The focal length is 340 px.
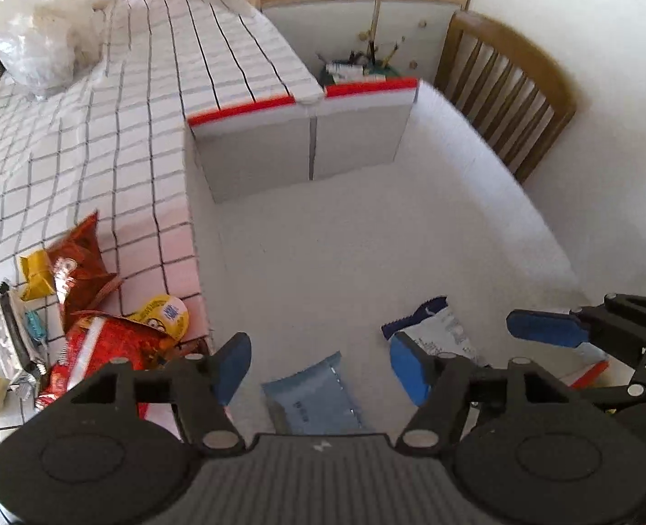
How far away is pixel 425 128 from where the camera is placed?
288 mm

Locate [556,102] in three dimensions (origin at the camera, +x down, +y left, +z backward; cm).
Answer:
(-33.7, -49.6, -53.6)

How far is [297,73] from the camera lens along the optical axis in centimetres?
43.8

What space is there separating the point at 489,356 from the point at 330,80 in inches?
25.72

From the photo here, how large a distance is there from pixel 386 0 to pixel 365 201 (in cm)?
65.1

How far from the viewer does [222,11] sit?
55.0 cm

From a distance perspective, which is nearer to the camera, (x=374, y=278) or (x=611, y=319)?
(x=611, y=319)

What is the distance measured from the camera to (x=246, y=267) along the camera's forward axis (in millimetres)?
286

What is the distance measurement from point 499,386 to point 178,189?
33.4cm

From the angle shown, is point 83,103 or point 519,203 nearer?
point 519,203

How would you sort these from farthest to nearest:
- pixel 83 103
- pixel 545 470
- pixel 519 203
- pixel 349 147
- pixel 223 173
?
pixel 83 103 > pixel 349 147 > pixel 223 173 > pixel 519 203 > pixel 545 470

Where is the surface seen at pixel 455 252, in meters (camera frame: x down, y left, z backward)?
(-0.009, -0.123, -0.301)

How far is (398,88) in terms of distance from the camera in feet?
0.875

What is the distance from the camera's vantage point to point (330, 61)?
70.9 centimetres

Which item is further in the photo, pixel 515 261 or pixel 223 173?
pixel 223 173

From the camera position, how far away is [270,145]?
276mm

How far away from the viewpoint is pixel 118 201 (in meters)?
0.314

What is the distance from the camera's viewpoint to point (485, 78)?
741mm

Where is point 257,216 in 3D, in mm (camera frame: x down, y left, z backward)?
(-42, 61, -311)

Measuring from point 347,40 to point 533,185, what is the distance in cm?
62.4

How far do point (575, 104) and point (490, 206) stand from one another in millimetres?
538

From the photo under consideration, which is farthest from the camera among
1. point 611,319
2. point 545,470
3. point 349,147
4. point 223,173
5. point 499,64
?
point 499,64

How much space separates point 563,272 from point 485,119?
2.608 ft
